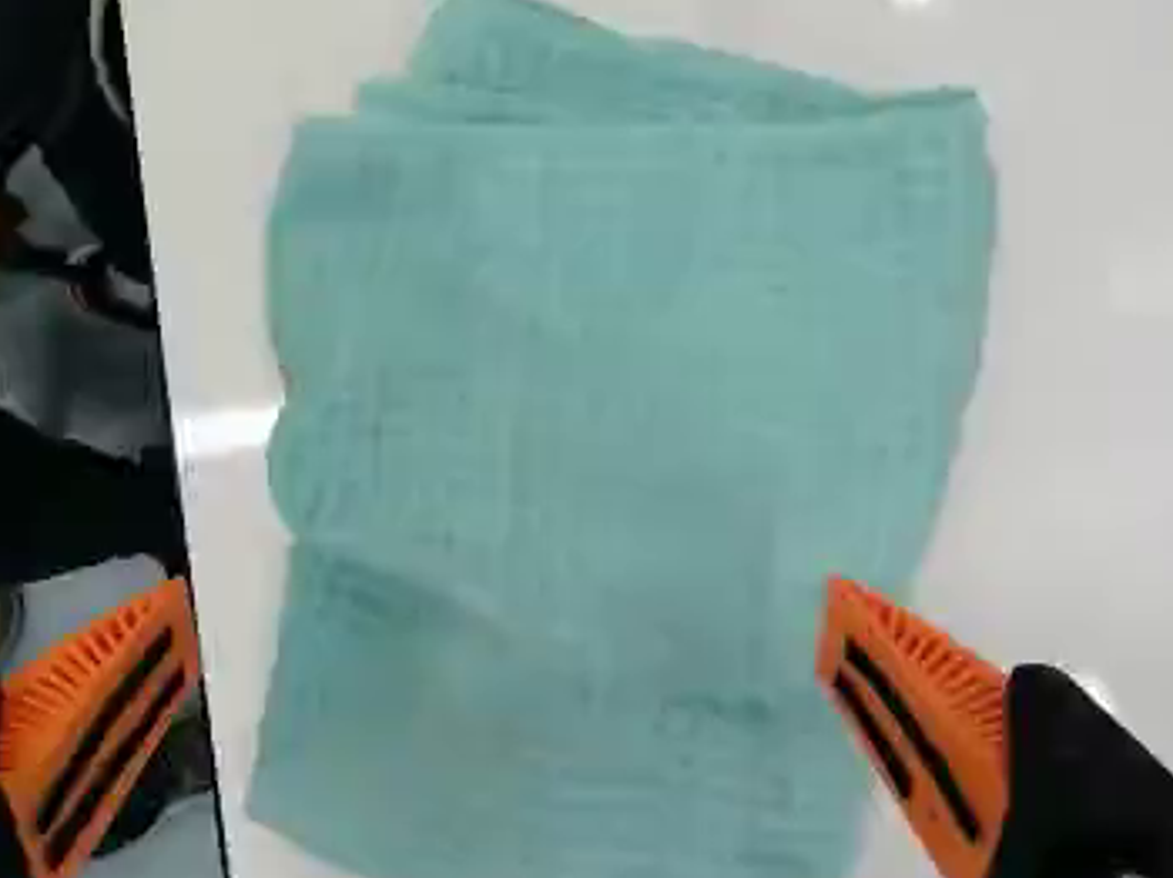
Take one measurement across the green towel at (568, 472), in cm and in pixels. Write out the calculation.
Actual size ≈ 16.9 cm
Edges: (287, 409), (921, 552)
Apparent size = √((921 − 287)² + (552 − 409)²) = 650 px
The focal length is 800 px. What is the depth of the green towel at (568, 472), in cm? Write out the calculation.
Depth = focal length × actual size ÷ apparent size = 800 × 16.9 ÷ 650 = 20.8 cm
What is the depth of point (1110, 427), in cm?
21.0
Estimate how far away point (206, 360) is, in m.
0.244
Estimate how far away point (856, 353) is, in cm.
20.4
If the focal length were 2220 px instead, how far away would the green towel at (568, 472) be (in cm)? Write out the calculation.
Depth = focal length × actual size ÷ apparent size = 2220 × 16.9 ÷ 650 = 57.7 cm
